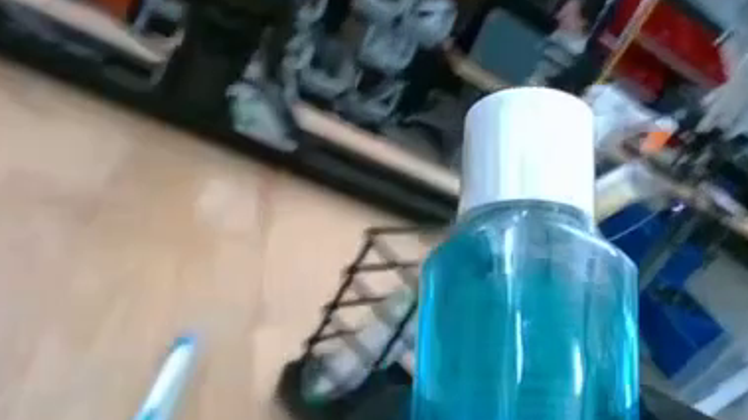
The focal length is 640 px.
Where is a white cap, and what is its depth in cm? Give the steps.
Pixel: (531, 123)
Edges: (465, 150), (593, 152)
Size in pixels = √((593 − 465)² + (152 − 150)²) = 128 px
True size ≈ 2.2 cm
Distance from the camera = focal length × true size / size in pixels = 640 × 2.2 / 128 = 11.0 cm
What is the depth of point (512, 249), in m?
0.093
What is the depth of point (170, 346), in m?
0.309
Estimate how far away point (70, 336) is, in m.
0.281
